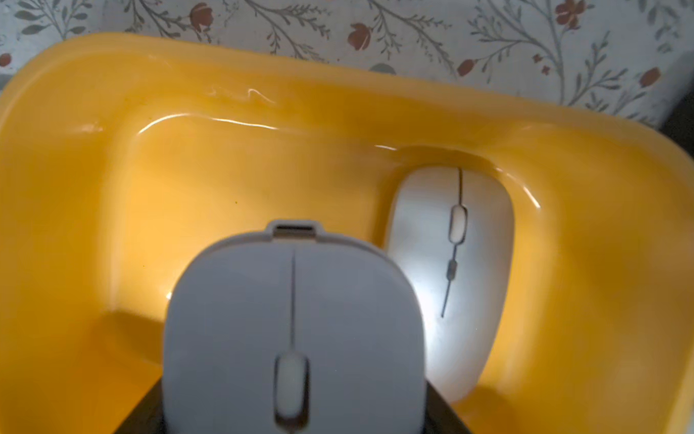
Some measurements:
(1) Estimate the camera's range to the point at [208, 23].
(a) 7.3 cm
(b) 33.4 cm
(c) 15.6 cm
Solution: c
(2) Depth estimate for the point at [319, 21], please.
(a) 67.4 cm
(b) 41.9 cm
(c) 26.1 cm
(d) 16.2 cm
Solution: d
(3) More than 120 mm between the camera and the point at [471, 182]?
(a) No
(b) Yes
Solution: b
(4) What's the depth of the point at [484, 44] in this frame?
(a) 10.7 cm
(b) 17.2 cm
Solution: b
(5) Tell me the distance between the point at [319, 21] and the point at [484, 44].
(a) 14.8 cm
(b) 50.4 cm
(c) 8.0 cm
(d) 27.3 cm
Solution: c
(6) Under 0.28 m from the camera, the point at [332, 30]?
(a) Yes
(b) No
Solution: a
